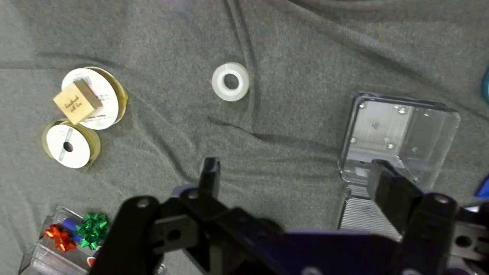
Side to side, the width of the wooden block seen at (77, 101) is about 0.06 m.
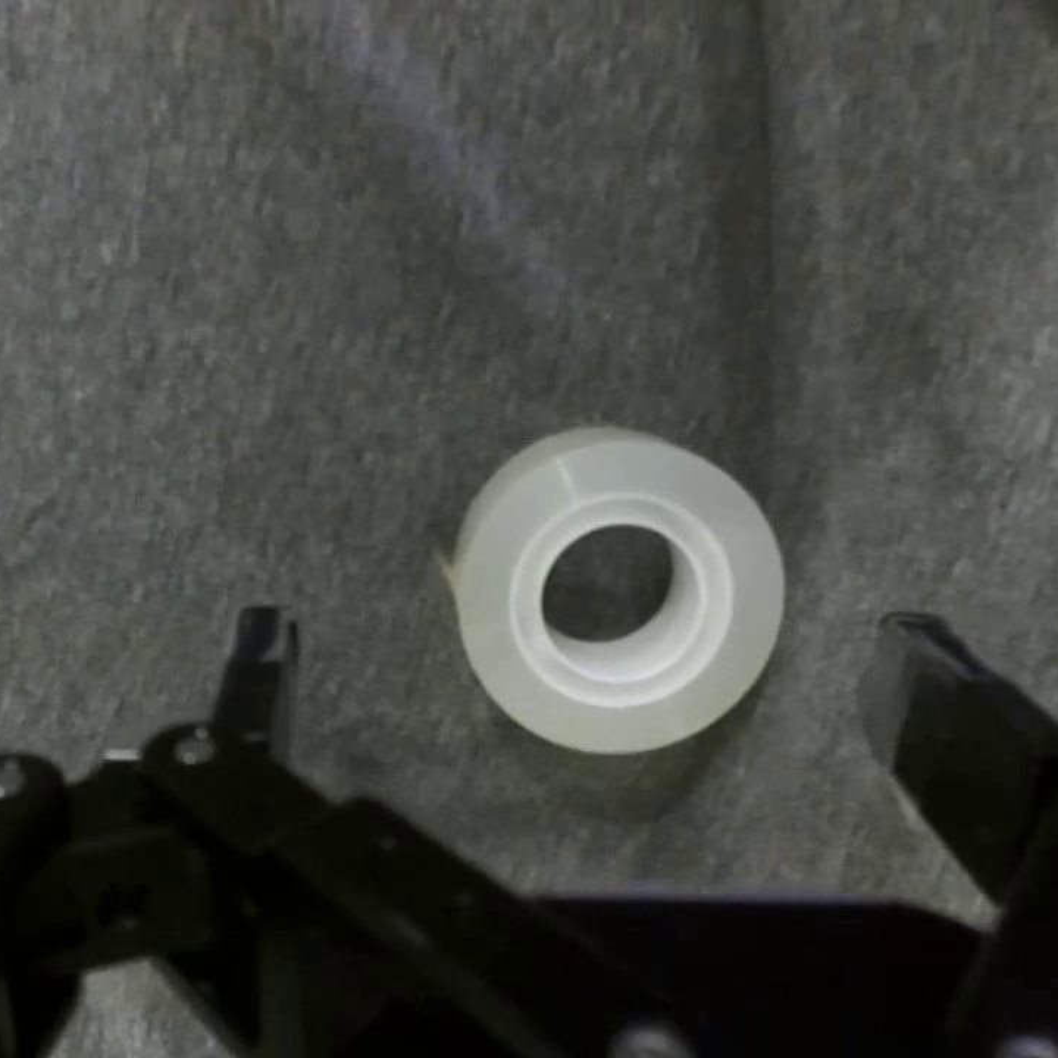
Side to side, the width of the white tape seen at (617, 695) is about 0.06 m.
